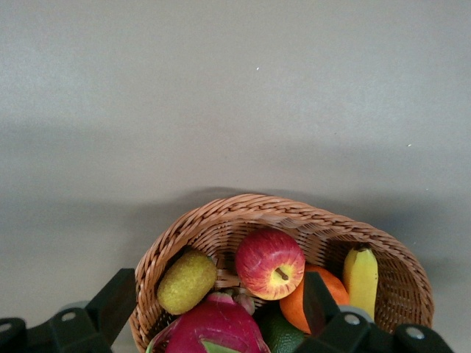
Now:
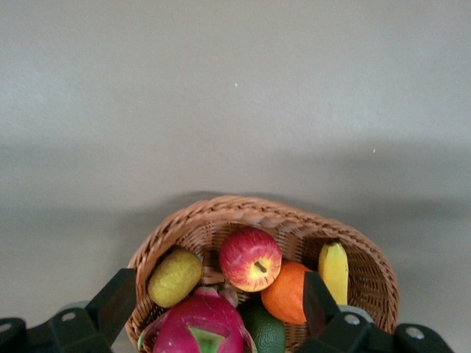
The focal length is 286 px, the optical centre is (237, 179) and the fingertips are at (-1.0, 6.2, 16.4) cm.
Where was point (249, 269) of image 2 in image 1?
[269, 277]
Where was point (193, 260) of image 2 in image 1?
[207, 264]
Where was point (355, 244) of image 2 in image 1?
[386, 250]
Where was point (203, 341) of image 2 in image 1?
out of view
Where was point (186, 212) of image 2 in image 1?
[201, 212]
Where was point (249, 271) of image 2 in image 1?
[269, 279]
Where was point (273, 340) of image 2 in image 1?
out of view
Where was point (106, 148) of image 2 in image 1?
[112, 138]
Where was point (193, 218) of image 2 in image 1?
[208, 218]
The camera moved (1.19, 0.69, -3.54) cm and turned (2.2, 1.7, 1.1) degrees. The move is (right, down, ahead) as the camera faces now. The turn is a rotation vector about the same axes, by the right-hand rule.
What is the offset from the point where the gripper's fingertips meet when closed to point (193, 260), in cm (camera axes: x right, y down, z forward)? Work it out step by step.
Same point in image 1: (207, 264)
Lens distortion: small
Without the rotation = (207, 264) rotated by (-2.2, -1.7, -1.1) degrees = (200, 277)
Disparity in y = 277 - 260 = 17 px
Pixels from centre = 277 - 179 = 98 px
Depth = (focal length · move down - pixels from centre · move ahead) / disparity = (286 · 0.69 - 98 · (-3.54)) / 17 = (197.34 - (-346.92)) / 17 = 544.26 / 17 = 32.0 cm
Right of the camera = (x - centre x) · depth / focal length = (193 - 237) · 32.0 / 286 = -4.9 cm
Down from the camera = (y - centre y) · depth / focal length = (260 - 179) · 32.0 / 286 = 9.1 cm
Offset = (right, down, depth) - fingertips = (-4.9, 9.1, 32.0) - (-1.0, 6.2, 16.4) = (-3.9, 2.9, 15.6) cm
Between the fingers? no
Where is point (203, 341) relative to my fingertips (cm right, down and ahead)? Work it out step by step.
Same point in image 1: out of view, so can't triangulate
Depth ≈ 26.8 cm
Right of the camera = (x - centre x) · depth / focal length = (203 - 237) · 26.8 / 286 = -3.2 cm
Down from the camera = (y - centre y) · depth / focal length = (341 - 179) · 26.8 / 286 = 15.2 cm
Offset = (right, down, depth) - fingertips = (-3.2, 15.2, 26.8) - (-1.0, 6.2, 16.4) = (-2.2, 9.0, 10.4) cm
Between the fingers? no
